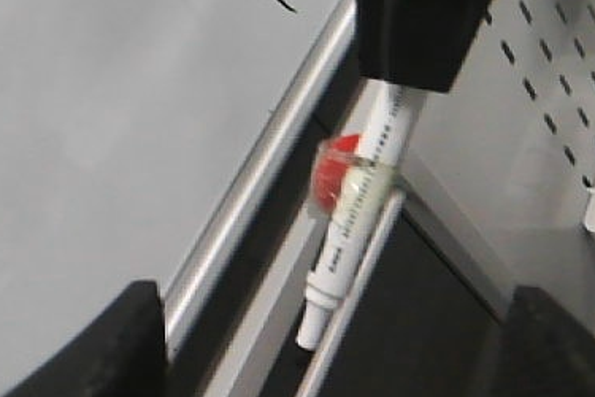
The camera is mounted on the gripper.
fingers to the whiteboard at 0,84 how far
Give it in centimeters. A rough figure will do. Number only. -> 20
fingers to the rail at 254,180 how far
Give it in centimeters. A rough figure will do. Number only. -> 24
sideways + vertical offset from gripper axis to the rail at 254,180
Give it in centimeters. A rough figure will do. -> left: 3, down: 8
